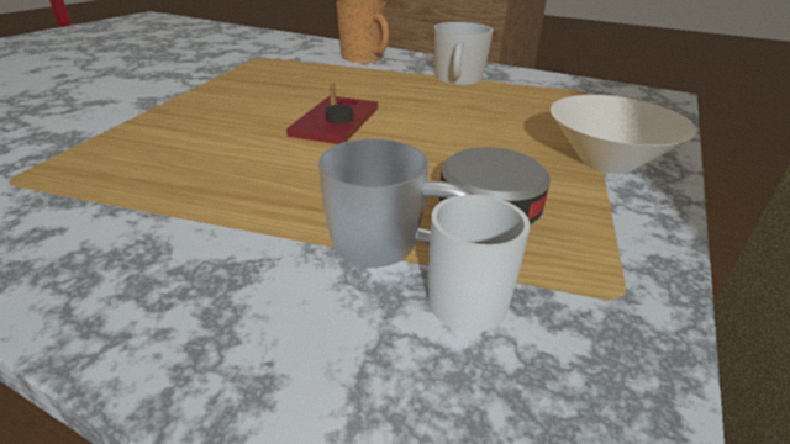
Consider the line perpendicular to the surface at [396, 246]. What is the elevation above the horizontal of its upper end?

Around 9°

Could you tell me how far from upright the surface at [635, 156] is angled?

Around 40°

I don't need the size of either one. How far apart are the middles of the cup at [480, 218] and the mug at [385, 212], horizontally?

Around 8.7 centimeters

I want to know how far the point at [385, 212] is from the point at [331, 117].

Around 24.6 centimeters

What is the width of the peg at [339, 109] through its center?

Around 3.1 centimeters

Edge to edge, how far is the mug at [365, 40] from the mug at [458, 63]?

Around 7.4 centimeters

